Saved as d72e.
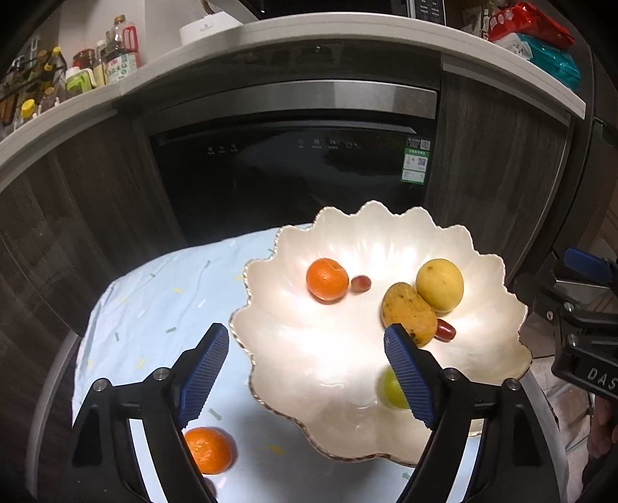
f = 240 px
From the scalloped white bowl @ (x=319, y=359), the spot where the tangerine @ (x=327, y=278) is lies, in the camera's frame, 9mm to the right, 76mm up and 26mm forward.
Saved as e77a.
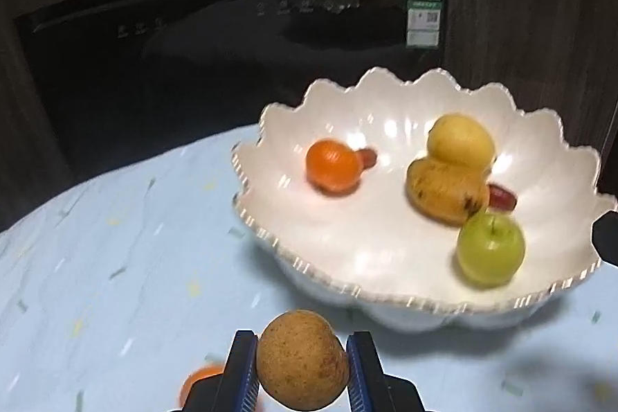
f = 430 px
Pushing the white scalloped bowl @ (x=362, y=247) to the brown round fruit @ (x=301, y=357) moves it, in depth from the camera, closer
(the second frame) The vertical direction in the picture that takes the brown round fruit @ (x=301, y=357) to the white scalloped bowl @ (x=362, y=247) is up.
